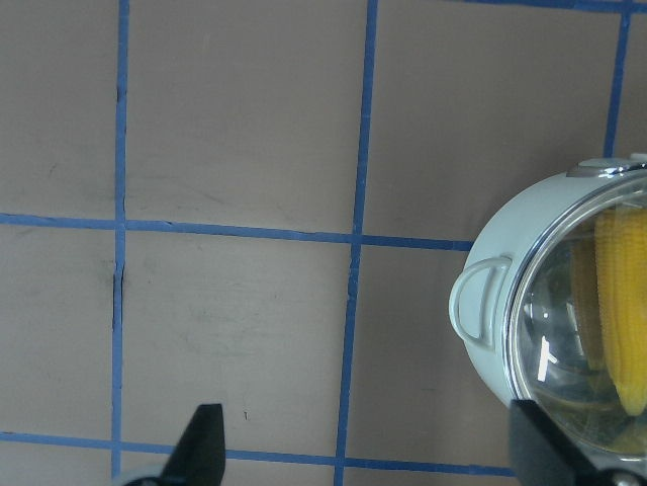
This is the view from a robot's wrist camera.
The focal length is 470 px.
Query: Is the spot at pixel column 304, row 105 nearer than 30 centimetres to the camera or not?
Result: no
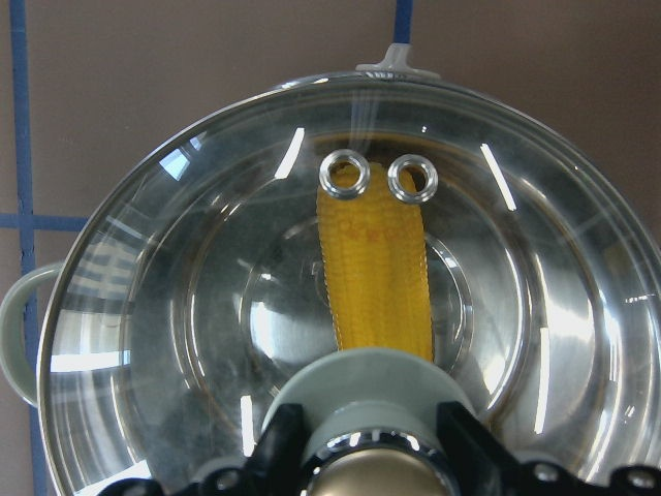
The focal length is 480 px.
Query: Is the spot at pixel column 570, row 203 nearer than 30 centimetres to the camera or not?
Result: yes
